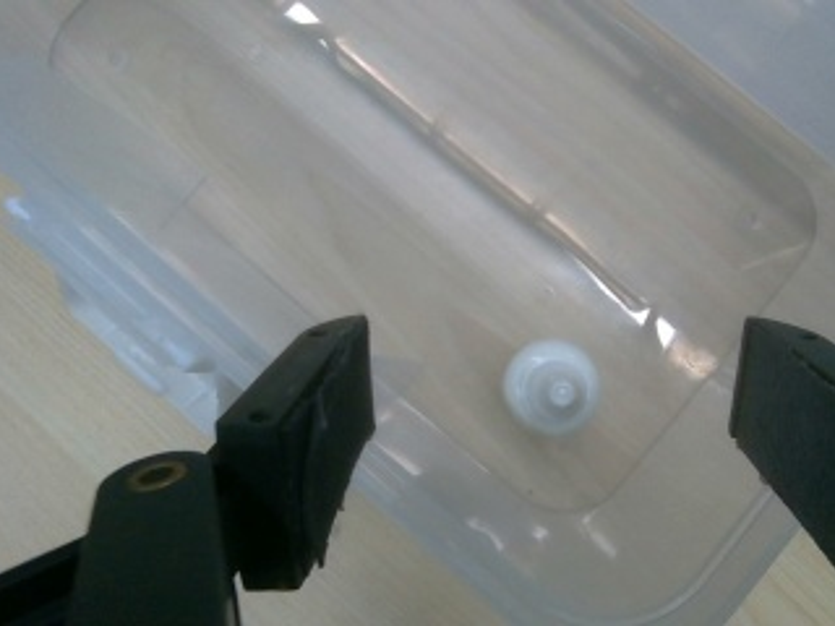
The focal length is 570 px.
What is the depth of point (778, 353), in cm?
9.1
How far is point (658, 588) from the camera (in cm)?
22.5
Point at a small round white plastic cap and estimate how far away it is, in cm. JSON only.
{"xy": [551, 384], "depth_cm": 23.1}
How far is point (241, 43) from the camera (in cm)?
24.2
